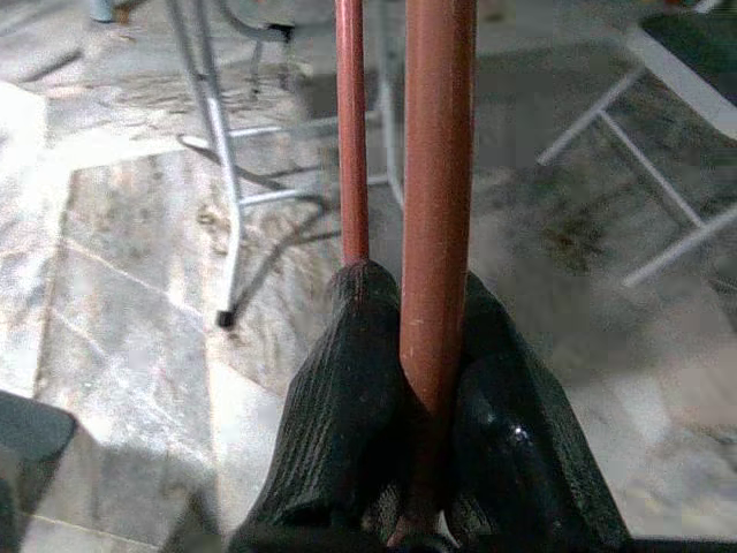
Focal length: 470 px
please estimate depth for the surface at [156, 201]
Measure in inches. 42.4 inches
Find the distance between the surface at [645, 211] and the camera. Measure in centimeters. 114.9 centimeters
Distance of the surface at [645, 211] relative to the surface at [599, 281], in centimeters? 28.1 centimeters
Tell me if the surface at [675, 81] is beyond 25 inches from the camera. yes
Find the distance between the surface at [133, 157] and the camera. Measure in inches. 45.5 inches
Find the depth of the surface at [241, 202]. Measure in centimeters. 89.7 centimeters
